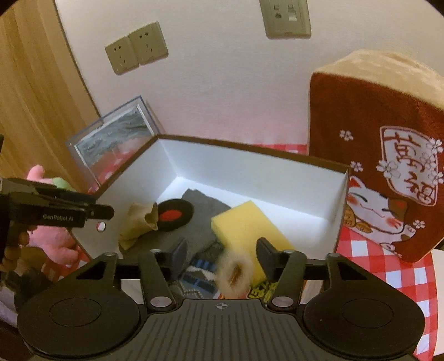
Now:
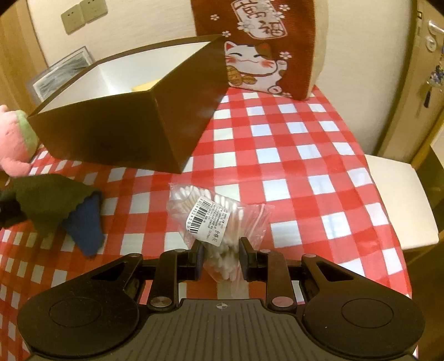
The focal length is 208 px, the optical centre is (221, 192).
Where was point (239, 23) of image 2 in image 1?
[381, 161]
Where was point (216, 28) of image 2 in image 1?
[344, 151]
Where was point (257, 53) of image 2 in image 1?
[387, 207]
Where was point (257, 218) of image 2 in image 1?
out of view
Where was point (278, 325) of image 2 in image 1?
on the gripper
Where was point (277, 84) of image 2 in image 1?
[393, 243]
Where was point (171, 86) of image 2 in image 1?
hidden
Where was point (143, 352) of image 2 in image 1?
on the gripper
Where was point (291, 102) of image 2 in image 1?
[398, 267]
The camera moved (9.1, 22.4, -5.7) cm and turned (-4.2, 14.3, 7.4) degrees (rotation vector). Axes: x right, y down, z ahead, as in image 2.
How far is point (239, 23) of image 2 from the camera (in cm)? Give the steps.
Same point in image 1: (381, 161)
Lens distortion: too large to triangulate
Depth ≈ 27.0 cm
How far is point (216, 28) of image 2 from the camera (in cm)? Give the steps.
Same point in image 1: (344, 151)
Lens distortion: too large to triangulate
Depth ≈ 29.7 cm
